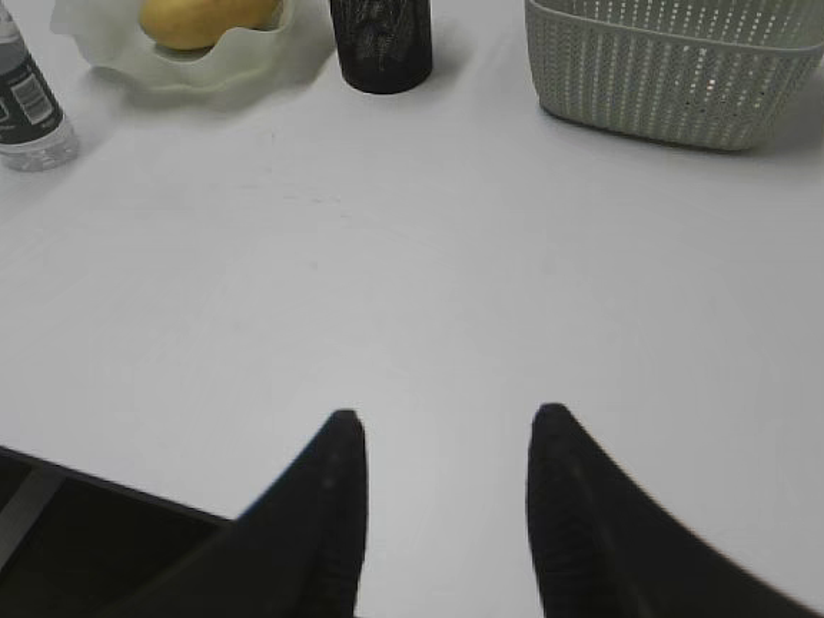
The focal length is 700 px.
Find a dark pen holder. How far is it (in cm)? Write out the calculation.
Pixel: (384, 36)
Edges: (338, 47), (431, 47)
Span in pixels = 431 - 338 = 93 px
True span ~ 7.2 cm
Depth = focal length * true span / span in pixels = 700 * 7.2 / 93 = 54.2 cm
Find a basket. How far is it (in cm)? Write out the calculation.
Pixel: (691, 72)
Edges: (532, 75), (808, 75)
Span in pixels = 808 - 532 = 276 px
True span ~ 18.0 cm
Depth = focal length * true span / span in pixels = 700 * 18.0 / 276 = 45.7 cm
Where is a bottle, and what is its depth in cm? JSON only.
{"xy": [36, 139], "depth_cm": 48.9}
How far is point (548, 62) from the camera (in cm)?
49.2
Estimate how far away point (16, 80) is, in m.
0.457
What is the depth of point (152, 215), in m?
0.483
